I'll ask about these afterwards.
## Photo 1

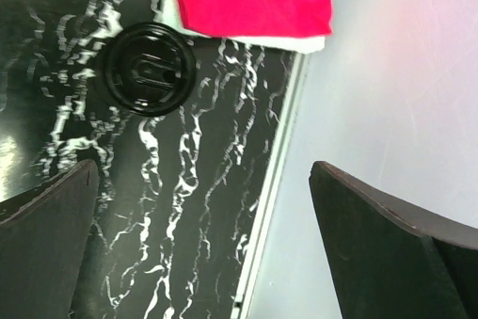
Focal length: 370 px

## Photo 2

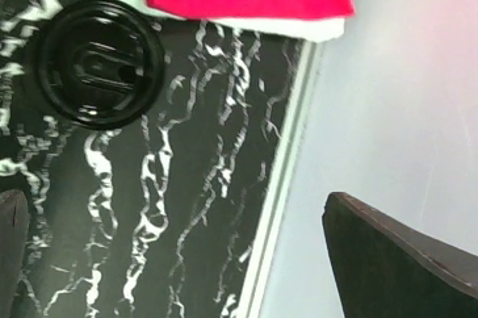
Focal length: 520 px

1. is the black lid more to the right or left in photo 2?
left
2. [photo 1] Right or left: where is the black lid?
left
